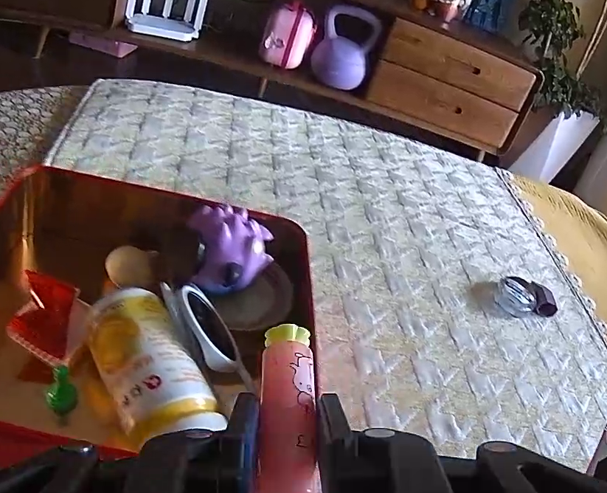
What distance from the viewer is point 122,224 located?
13.38 inches

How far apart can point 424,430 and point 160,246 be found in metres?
0.205

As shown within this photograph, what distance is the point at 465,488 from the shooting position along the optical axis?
0.089 meters

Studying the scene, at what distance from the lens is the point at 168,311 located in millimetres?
272

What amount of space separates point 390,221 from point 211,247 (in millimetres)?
252

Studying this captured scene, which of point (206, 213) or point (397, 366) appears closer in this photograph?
point (206, 213)

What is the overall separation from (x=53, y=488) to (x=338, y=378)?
274 millimetres

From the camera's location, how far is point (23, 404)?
248mm

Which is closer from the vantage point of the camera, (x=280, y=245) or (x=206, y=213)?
(x=206, y=213)

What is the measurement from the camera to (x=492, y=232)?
0.559m

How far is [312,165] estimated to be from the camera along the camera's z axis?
21.53 inches

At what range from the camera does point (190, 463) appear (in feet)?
0.291

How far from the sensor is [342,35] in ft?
5.460

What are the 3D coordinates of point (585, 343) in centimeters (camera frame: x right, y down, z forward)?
(26.2, 8.6, 45.9)

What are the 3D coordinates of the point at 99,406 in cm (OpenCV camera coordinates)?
(-10.5, 8.2, 26.3)

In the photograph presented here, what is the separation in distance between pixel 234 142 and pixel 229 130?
0.021m

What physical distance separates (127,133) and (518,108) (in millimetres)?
1526

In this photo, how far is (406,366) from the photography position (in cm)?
36.6

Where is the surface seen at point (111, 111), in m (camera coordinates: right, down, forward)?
(-0.184, -0.132, 0.499)

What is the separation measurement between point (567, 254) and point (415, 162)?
209mm

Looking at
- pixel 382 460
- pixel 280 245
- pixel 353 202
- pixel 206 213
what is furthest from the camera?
pixel 353 202

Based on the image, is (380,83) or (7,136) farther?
(380,83)

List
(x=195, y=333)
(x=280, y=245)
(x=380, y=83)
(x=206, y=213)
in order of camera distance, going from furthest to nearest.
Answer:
(x=380, y=83), (x=280, y=245), (x=206, y=213), (x=195, y=333)
